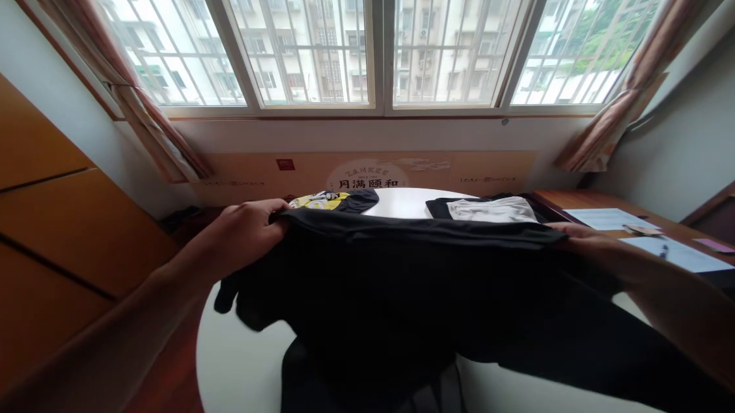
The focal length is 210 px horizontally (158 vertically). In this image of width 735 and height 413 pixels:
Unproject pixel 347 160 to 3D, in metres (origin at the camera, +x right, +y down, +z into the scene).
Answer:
(-0.126, -0.415, 1.389)

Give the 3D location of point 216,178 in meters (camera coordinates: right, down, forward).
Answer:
(-1.034, -0.258, 1.509)

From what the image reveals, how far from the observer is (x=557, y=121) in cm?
119.7

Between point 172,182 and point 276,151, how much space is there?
70.1cm

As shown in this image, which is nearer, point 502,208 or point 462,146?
point 502,208

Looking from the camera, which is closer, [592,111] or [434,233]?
[434,233]

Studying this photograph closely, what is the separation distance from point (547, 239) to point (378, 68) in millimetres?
1341

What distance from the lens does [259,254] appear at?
0.23 metres

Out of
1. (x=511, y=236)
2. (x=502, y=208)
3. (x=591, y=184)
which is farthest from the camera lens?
(x=591, y=184)

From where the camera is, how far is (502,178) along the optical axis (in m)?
1.46

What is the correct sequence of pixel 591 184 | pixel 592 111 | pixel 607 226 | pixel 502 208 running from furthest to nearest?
pixel 591 184, pixel 592 111, pixel 607 226, pixel 502 208

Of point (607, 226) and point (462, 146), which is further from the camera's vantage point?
point (462, 146)

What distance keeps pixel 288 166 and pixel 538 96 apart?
2.05 m

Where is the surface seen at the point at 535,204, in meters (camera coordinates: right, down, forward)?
(1.023, -0.017, 1.192)

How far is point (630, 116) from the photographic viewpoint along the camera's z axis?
1.06 metres

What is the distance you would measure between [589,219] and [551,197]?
0.914 feet

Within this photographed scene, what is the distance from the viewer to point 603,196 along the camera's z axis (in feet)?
3.92

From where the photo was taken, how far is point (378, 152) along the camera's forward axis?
1.36 meters

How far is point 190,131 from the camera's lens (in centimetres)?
127.9

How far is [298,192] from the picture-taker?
1.63 metres

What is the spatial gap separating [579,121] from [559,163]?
346mm

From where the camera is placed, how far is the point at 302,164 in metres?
1.42

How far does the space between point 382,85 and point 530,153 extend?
1.14 metres
